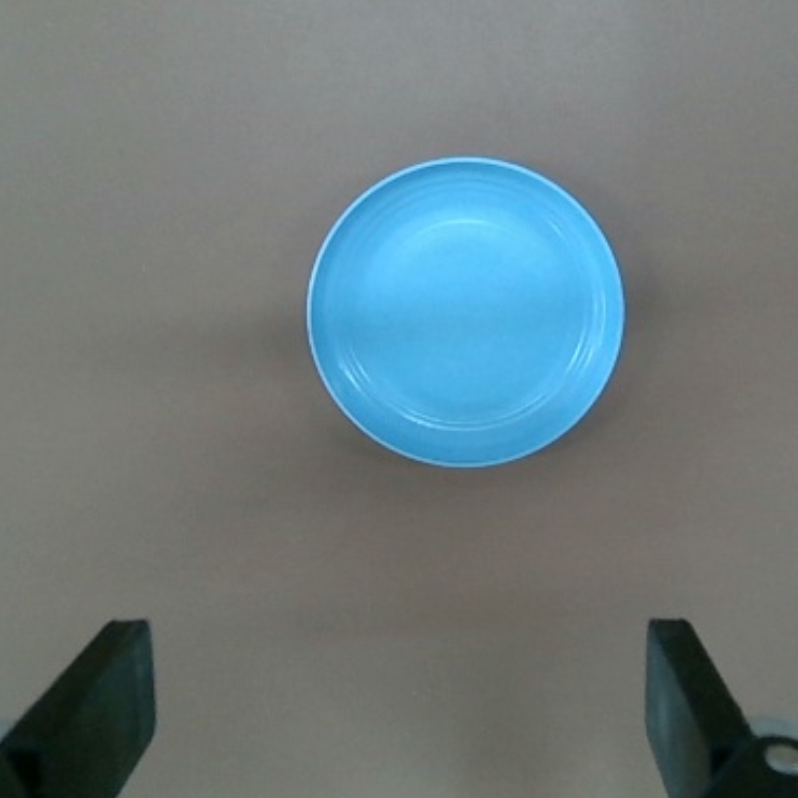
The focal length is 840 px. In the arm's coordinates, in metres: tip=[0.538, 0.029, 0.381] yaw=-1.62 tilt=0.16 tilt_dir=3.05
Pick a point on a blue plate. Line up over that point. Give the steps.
Blue plate: at (463, 288)
Spot straight below the gripper: (441, 271)
Error right in the picture ~ 0.015 m
Error up in the picture ~ -0.011 m
Picture right, in the arm's axes = (cos(yaw), sin(yaw)) = (cos(-1.62), sin(-1.62)) = (-0.049, -0.999)
Picture up, in the arm's axes = (-sin(yaw), cos(yaw)) = (0.999, -0.049)
Move = error right * picture right + error up * picture up = 0.015 * (-0.049, -0.999) + (-0.011) * (0.999, -0.049) = (-0.012, -0.014) m
Target = tip + move = (0.538, 0.029) + (-0.012, -0.014) = (0.526, 0.015) m
Distance to move = sqrt((-0.012)**2 + (-0.014)**2) = 0.018 m
Already lined up (within 0.02 m)? 0.018 < 0.02, so yes
